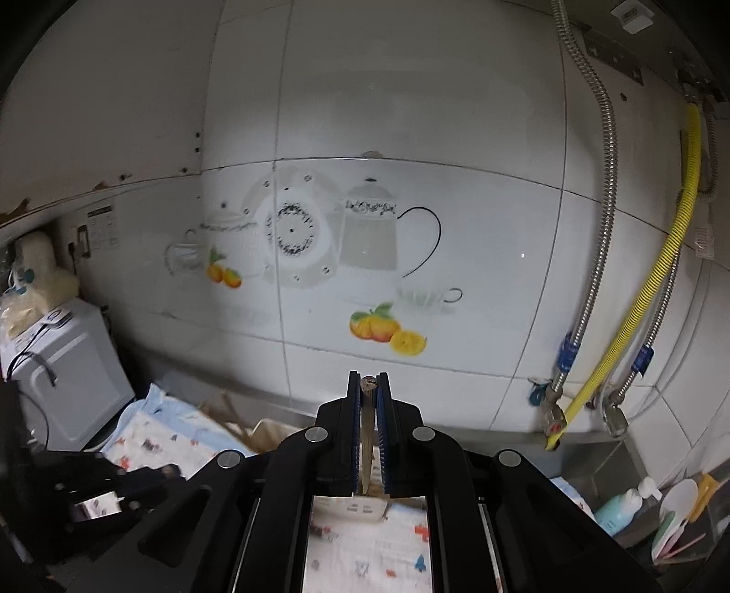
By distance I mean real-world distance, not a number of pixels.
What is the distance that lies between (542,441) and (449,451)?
0.432 metres

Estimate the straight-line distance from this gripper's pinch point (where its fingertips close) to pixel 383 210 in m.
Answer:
0.218

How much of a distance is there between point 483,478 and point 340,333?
314 mm

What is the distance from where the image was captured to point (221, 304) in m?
0.397

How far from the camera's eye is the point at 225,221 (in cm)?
33.6

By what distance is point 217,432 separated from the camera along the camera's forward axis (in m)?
0.459

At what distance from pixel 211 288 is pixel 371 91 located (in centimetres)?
35.2

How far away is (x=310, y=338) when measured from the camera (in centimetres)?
38.5

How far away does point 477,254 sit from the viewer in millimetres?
288

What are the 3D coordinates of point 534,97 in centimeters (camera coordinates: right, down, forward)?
(18.5, -22.9, 19.4)

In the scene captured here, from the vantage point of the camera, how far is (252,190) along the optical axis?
12.20 inches

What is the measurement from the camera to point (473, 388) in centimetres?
36.3

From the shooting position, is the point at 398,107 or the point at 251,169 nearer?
the point at 398,107

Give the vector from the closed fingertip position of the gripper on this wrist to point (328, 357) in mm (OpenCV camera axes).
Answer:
(-52, 31, 263)

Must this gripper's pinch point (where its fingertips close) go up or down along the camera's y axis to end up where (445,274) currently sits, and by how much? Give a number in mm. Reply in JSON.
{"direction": "up", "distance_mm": 76}

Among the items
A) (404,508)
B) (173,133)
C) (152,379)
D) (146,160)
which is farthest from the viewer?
(152,379)

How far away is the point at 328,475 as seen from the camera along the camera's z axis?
0.067 meters

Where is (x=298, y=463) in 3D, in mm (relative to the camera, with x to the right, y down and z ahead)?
(-18, 41, 66)

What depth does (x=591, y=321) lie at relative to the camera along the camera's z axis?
27.5 cm

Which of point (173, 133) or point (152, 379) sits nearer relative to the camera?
point (173, 133)

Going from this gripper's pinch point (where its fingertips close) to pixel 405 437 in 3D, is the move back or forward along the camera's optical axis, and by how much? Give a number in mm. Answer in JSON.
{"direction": "back", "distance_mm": 47}

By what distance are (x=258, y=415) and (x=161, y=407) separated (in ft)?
0.905

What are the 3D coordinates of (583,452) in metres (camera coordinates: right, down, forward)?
(0.401, 0.260, 0.346)

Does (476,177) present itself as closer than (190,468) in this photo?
Yes

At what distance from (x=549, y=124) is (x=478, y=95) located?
0.085 metres

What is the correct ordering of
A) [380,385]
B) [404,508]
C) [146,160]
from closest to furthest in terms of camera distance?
1. [380,385]
2. [146,160]
3. [404,508]

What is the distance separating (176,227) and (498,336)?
493mm
